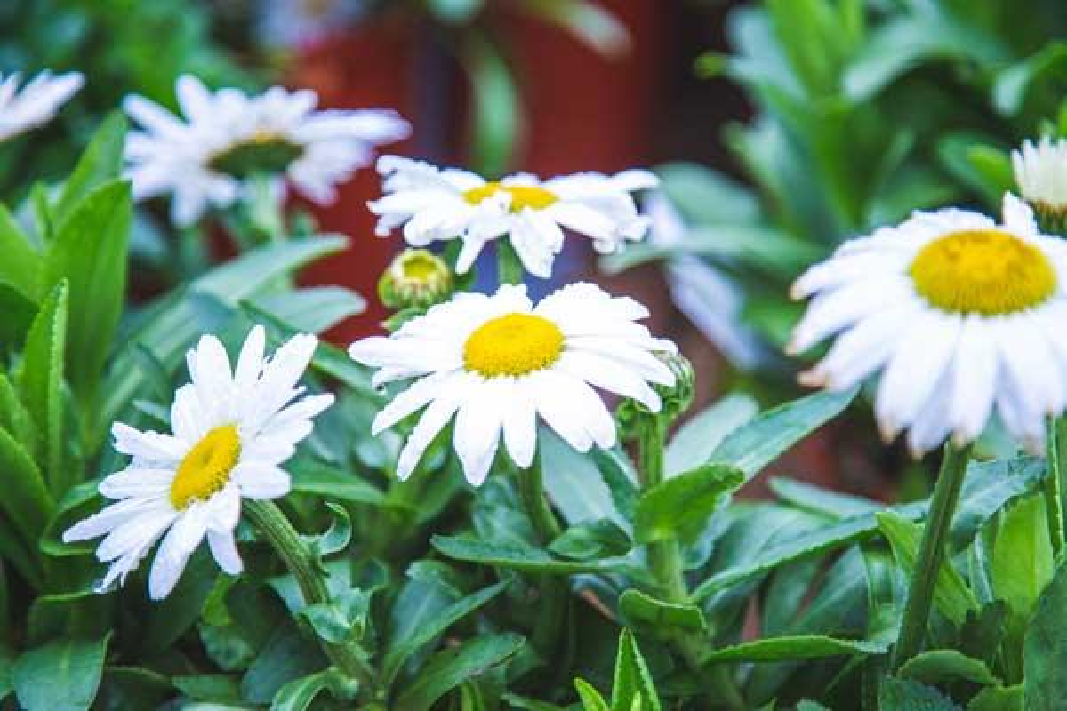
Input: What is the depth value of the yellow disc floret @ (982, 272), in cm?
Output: 40.4 cm.
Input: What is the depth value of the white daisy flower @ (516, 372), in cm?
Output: 44.3 cm.
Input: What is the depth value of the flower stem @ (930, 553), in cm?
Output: 44.1 cm.
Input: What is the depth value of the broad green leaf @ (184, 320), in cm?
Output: 59.7 cm.
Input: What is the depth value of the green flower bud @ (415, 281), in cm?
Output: 50.6 cm.
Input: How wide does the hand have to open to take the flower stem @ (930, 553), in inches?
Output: 0.2 in.
